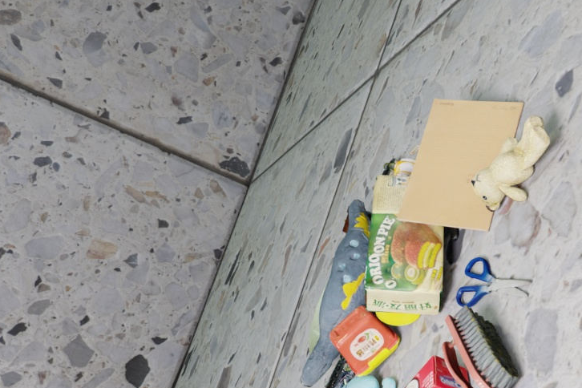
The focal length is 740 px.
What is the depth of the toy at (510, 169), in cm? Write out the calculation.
Edge pixels: (547, 133), (484, 205)
Actual span ≈ 12.9 cm
Apparent span = √((547 − 484)² + (205 − 133)²) = 96 px
Distance = focal length × actual span / apparent span = 740 × 12.9 / 96 = 99.4 cm
